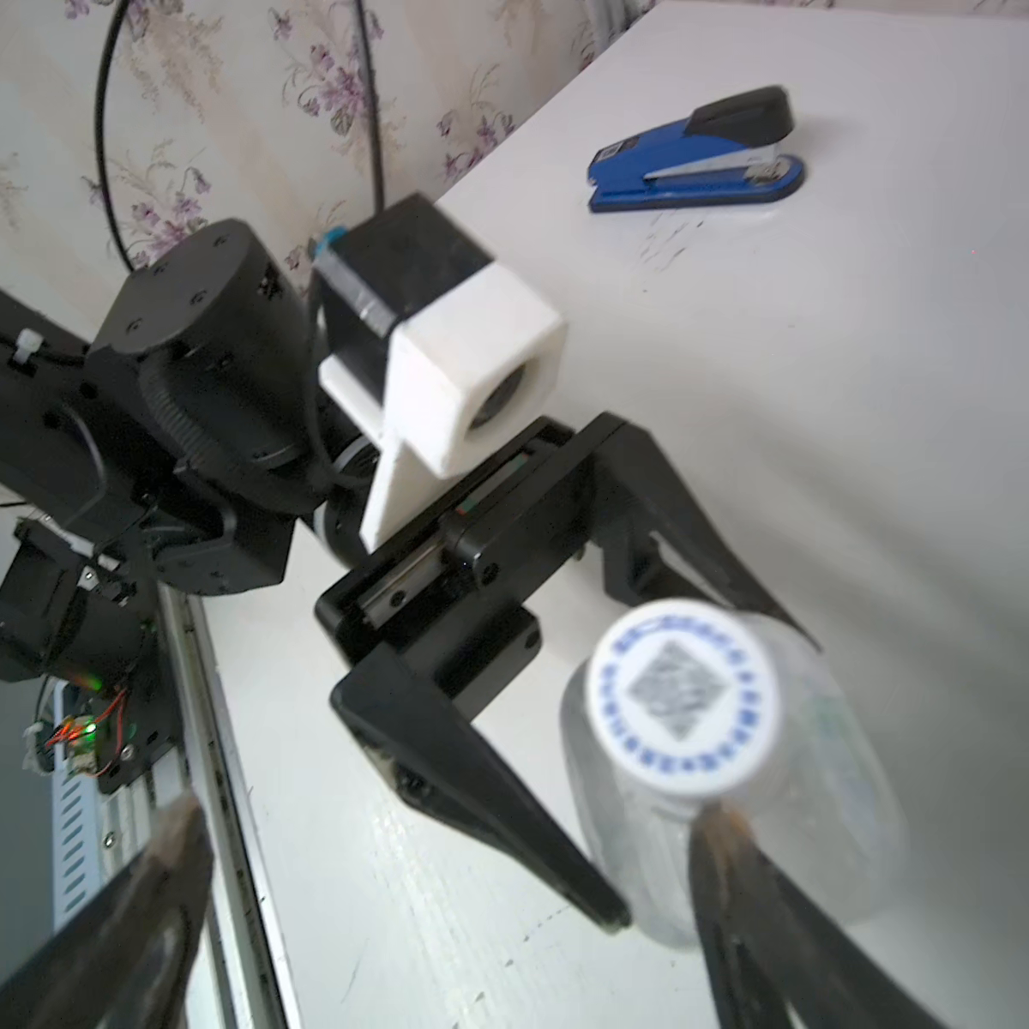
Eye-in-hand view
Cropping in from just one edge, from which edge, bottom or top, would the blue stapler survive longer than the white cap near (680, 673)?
bottom

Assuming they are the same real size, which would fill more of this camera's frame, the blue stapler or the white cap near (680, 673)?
the white cap

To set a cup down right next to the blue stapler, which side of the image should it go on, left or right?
right

